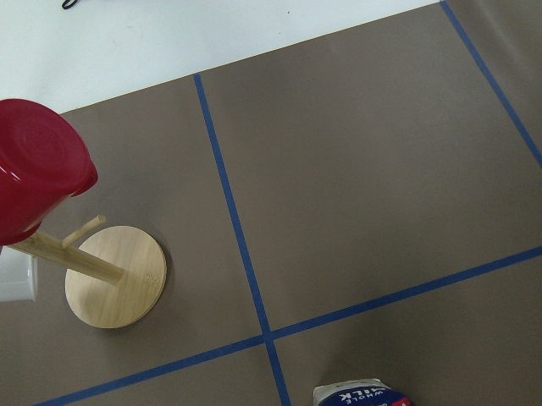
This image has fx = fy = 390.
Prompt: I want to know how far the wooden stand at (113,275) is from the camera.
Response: approximately 46.5 centimeters

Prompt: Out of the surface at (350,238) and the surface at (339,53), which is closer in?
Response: the surface at (350,238)

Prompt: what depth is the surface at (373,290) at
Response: approximately 46.4 centimeters

